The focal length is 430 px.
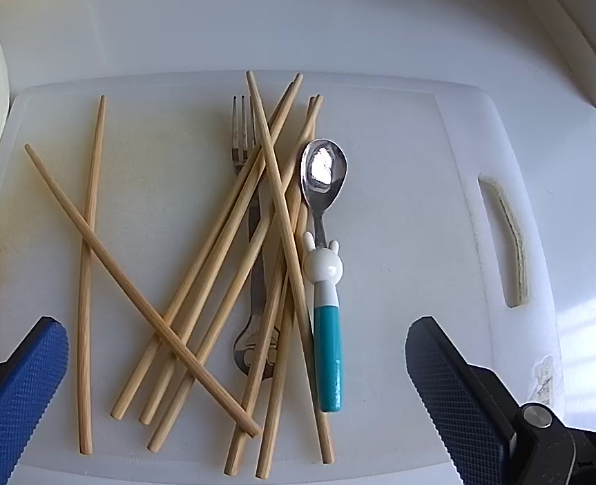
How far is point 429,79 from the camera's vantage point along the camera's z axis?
0.318m

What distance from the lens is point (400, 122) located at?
29.5 centimetres

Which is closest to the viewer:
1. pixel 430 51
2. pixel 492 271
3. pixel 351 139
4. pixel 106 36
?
pixel 492 271

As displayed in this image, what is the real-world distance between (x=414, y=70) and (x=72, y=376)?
1.121ft

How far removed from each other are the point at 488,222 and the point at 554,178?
103 millimetres

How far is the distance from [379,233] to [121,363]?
169 millimetres

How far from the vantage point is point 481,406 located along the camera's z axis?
7.7cm

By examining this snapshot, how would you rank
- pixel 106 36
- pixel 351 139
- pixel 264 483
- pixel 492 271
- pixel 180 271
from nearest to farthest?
1. pixel 264 483
2. pixel 180 271
3. pixel 492 271
4. pixel 351 139
5. pixel 106 36

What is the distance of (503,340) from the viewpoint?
24.3 cm

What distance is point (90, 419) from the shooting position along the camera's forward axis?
7.72 inches

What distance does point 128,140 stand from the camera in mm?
262

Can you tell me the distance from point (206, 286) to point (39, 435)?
13.2 cm

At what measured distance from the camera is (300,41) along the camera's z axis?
1.086 feet

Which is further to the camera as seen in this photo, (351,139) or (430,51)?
(430,51)

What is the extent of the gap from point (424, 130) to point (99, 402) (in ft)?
0.911

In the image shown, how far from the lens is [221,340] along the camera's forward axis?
222 millimetres

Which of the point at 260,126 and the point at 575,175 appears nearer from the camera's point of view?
the point at 260,126

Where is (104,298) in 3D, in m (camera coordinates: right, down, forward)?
(-0.109, 0.033, 0.222)

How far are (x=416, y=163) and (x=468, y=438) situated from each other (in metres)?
0.229

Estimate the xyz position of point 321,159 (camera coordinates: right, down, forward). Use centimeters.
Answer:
(1.5, -5.0, 25.7)

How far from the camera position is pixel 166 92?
280mm

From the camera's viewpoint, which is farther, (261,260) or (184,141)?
(184,141)

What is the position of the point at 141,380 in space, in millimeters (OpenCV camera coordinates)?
(-81, 75, 207)
